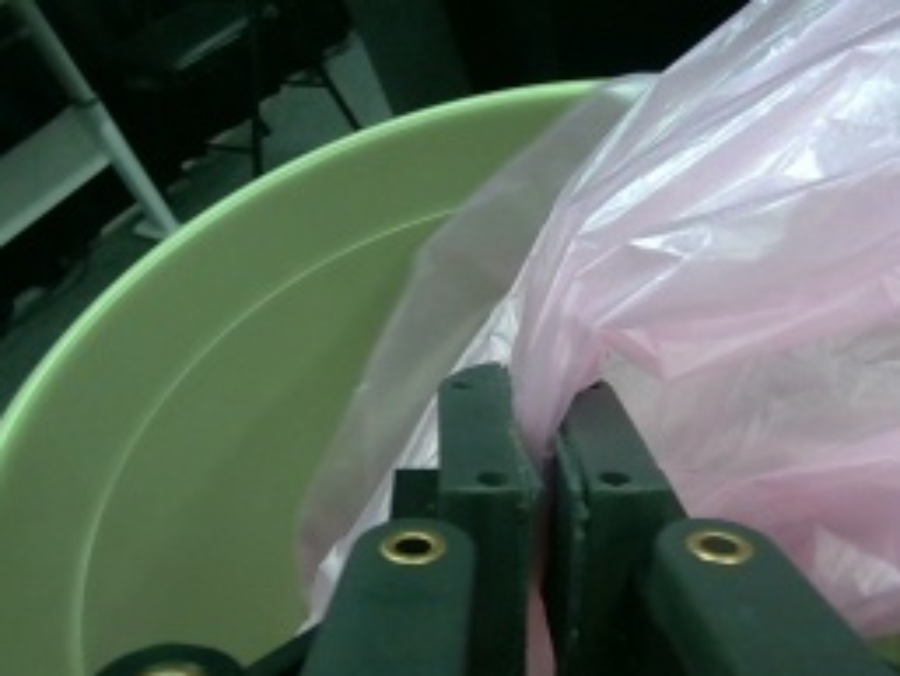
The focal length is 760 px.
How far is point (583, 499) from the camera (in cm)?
8.1
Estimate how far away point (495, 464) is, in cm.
8.4
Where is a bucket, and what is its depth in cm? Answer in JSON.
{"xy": [120, 548], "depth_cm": 19.5}
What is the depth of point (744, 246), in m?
0.101
